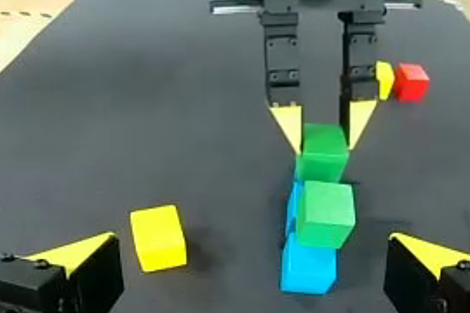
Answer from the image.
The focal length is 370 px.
**The arm sets a ruler down so it separates the green cube seen at (328, 214) from the red cube seen at (413, 80). Which side of the ruler is the red cube seen at (413, 80) on in the image, right or left?
a: left
b: right**
b

**Of left or right, which half of the picture contains the green cube seen at (328, 214)?
a: right
b: left**
a

**If the image were displayed upside down on a monitor, which of the green cube seen at (328, 214) or the red cube seen at (413, 80) would a viewer see further down the screen?
a: the red cube
b: the green cube**
a

**A tight bounding box around the red cube seen at (413, 80) must grow to also include the yellow cube seen at (157, 226). Which side edge has to be pushed outward, the left or right one?
a: right
b: left**
b

**If the items were numbered upward starting from the bottom of the picture, which of the yellow cube seen at (157, 226) or the red cube seen at (413, 80) gets the larger number?
a: the yellow cube
b: the red cube**
b

